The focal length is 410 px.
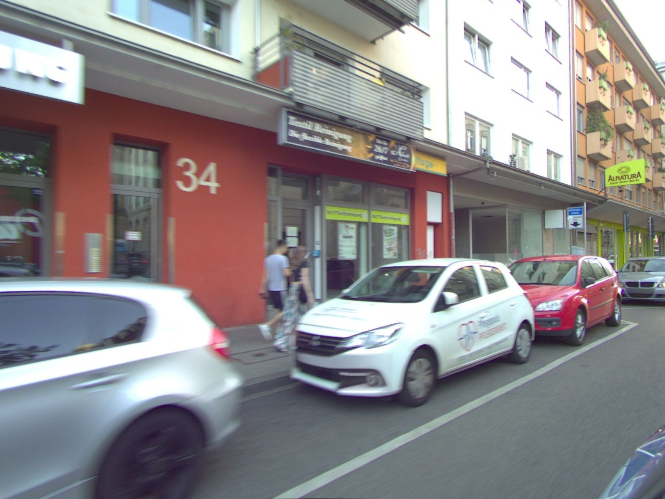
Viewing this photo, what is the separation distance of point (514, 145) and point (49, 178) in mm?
16266

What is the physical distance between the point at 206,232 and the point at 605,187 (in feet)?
70.8

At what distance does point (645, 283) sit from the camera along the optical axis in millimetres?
12204

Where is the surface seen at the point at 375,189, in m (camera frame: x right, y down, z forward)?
(1.13, -1.54, 11.00)

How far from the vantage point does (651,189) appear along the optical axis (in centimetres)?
3390

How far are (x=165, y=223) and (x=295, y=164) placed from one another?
3085 millimetres

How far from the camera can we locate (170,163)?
7.05 meters

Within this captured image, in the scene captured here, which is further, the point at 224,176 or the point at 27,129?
the point at 224,176

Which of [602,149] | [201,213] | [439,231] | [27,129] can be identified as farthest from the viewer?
[602,149]

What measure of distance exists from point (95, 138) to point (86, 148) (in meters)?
0.23

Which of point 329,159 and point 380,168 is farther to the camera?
point 380,168

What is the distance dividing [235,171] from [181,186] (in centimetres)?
115

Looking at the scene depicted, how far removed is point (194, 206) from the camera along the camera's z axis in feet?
24.1

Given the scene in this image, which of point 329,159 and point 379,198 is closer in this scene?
point 329,159

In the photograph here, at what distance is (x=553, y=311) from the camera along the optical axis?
680cm

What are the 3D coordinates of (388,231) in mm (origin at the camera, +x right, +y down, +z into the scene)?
(1522, -483, 11351)

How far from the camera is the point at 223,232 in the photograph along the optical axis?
7.75 metres

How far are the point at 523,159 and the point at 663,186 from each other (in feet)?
96.3

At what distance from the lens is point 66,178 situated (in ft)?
19.5

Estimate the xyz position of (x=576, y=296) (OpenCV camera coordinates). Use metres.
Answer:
(4.05, 0.74, 7.01)

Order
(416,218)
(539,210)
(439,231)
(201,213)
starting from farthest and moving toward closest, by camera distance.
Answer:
(539,210) > (439,231) > (416,218) > (201,213)

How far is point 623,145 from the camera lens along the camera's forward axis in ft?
94.0

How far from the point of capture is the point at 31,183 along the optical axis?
610 cm
